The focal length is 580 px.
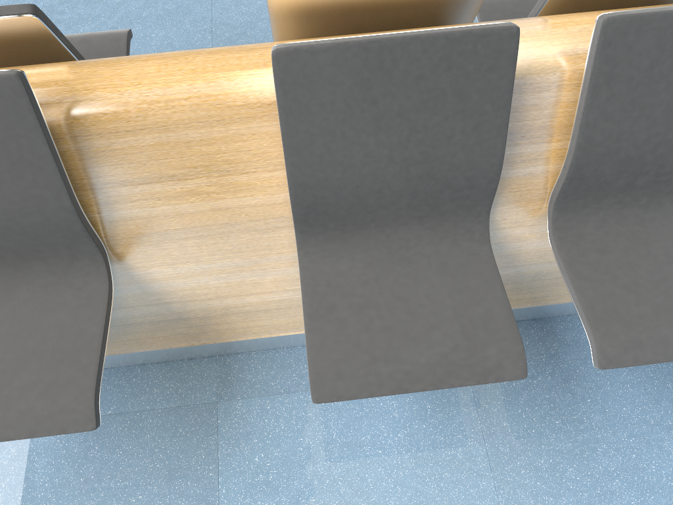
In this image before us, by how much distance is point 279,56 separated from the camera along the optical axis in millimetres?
1124

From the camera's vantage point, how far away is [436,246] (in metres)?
1.48

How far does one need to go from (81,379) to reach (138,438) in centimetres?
41

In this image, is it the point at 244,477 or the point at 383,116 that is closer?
the point at 383,116

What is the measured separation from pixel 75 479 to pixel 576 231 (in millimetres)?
1490

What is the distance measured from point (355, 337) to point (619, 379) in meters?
0.87

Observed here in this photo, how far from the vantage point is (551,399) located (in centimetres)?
167

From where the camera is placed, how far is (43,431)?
1.27m

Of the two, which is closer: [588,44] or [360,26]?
[588,44]

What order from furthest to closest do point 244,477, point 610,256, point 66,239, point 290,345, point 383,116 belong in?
point 290,345 → point 244,477 → point 610,256 → point 66,239 → point 383,116

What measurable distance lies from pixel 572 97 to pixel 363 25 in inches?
20.1

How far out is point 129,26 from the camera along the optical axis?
248cm

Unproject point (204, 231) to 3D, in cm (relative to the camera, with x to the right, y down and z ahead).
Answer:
(-33, -5, 145)

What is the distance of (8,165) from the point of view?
121 centimetres

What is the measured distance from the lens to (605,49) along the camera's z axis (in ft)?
3.87

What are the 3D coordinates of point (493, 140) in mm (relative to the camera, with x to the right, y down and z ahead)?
(345, -247, 1284)

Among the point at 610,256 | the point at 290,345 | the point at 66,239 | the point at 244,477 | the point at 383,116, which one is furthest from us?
the point at 290,345

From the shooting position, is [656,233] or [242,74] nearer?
[242,74]

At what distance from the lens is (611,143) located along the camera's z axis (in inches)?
51.9

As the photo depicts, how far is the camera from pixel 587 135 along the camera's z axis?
4.26 feet

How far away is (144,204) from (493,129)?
2.70 feet

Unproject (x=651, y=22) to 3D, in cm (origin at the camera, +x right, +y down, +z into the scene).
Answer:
(62, -46, 116)

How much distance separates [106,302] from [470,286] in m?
0.89
